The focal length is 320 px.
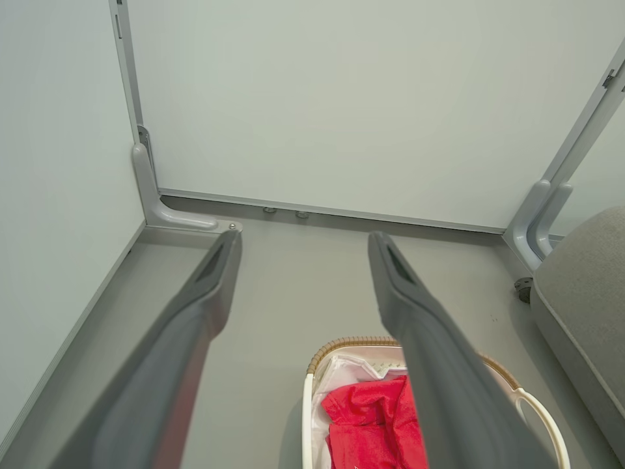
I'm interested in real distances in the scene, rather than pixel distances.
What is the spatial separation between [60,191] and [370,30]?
24.16 inches

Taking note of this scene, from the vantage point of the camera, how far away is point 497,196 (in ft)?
2.817

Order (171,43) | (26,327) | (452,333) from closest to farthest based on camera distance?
(452,333) → (26,327) → (171,43)

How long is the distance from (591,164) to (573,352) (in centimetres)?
50.1

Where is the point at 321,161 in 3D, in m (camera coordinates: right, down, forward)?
(0.023, -0.182, 0.796)

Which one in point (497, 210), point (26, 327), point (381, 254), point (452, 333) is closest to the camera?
point (452, 333)

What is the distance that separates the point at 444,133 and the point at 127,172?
0.701 metres

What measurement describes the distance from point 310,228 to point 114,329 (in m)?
0.555

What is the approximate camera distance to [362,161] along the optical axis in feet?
2.615

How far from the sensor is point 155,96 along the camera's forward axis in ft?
2.286

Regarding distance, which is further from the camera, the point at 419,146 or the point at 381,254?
the point at 419,146

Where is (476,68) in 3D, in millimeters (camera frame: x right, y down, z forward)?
(339, -344, 671)

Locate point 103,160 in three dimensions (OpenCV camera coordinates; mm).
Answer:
(-359, -128, 524)

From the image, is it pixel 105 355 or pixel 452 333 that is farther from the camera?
pixel 105 355

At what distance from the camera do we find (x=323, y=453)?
40.1 cm

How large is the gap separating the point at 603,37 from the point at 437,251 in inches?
22.63

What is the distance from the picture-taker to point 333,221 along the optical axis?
96.8cm

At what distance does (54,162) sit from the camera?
1.324 feet

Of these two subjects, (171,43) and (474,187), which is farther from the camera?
(474,187)

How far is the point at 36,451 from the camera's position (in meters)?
0.408

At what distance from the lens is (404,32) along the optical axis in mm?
632

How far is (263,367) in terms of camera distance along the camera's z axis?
575 mm

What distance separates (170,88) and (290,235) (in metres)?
0.457
